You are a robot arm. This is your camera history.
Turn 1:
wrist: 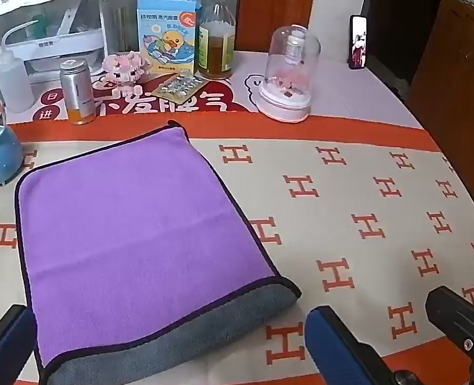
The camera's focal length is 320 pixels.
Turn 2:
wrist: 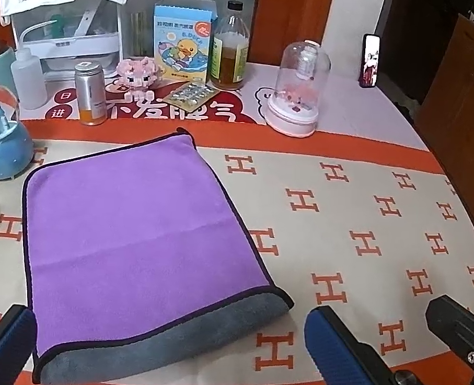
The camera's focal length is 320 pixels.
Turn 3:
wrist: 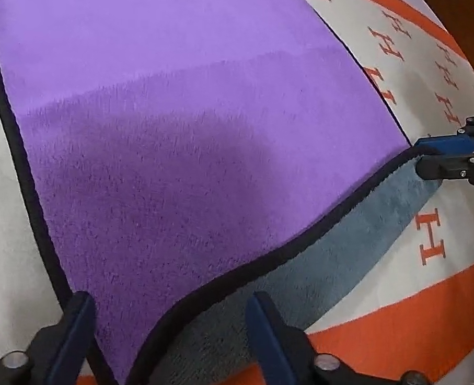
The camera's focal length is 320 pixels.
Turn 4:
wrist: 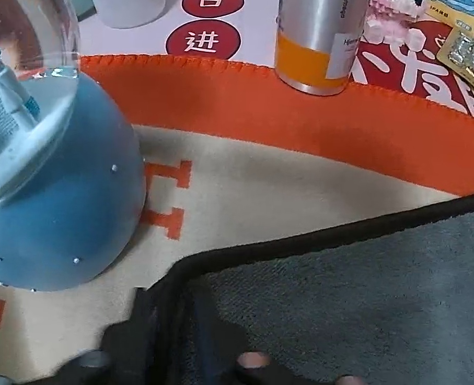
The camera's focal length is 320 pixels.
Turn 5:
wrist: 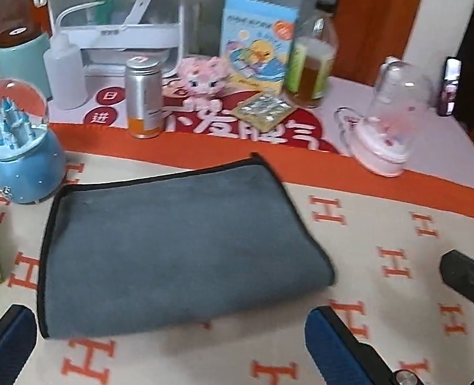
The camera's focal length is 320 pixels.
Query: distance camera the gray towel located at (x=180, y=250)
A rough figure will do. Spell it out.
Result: Thirteen inches
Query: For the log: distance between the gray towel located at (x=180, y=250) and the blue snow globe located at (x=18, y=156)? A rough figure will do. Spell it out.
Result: Eight inches
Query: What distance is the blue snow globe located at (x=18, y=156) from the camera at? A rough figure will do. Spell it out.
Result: Twelve inches
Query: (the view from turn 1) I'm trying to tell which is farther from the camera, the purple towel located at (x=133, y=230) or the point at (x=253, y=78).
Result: The point at (x=253, y=78)
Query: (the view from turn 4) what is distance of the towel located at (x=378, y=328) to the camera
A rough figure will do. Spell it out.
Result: Five inches
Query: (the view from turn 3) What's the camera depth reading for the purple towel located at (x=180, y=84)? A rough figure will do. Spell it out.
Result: Seven inches
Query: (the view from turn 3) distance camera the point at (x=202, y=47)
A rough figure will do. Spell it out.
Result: Eight inches
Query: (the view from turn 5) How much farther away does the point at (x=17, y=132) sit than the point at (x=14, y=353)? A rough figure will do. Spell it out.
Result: Nine inches
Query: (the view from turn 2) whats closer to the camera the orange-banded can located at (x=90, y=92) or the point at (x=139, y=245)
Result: The point at (x=139, y=245)
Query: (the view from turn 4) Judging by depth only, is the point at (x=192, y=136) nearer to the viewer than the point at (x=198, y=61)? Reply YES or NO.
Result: YES
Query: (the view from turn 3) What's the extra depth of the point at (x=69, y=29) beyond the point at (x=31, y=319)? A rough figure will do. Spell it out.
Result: Two inches
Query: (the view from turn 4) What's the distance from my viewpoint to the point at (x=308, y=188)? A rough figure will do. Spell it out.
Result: Six inches
